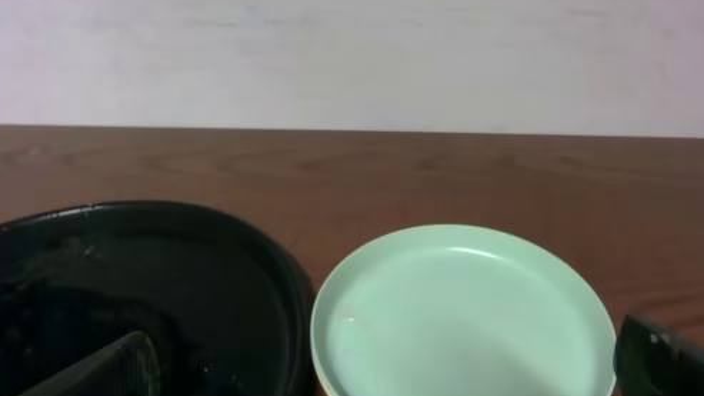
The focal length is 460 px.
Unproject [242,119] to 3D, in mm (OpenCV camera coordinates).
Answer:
(-149, -108, 641)

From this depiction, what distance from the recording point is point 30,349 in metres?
0.32

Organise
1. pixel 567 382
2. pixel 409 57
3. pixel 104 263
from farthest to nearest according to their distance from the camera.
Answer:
pixel 409 57 → pixel 104 263 → pixel 567 382

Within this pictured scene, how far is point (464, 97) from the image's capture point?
59.0 cm

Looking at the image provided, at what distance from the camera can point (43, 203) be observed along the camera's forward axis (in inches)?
19.34

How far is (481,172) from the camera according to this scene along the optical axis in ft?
1.70

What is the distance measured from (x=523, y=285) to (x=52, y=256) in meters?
0.39

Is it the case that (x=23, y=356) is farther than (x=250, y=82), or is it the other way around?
(x=250, y=82)

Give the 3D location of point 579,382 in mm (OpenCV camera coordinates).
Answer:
(133, 108, 264)

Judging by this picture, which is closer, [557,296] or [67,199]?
[557,296]

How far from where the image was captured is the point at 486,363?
0.28 m

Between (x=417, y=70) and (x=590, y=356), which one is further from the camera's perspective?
(x=417, y=70)

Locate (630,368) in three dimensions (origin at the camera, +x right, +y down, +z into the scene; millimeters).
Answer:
(55, 33, 88)

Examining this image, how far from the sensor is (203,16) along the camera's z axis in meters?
0.58

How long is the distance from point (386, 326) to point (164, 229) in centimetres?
23.0

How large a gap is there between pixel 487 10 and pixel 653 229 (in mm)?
302

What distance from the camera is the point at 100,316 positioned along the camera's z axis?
34.1 cm

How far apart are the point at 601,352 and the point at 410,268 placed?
0.14m

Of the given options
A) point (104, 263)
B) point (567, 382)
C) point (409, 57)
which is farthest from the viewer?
point (409, 57)

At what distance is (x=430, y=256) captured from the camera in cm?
35.5

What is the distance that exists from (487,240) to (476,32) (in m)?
0.31

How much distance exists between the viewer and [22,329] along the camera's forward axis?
33.3 cm

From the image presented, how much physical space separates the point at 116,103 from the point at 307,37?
11.46 inches
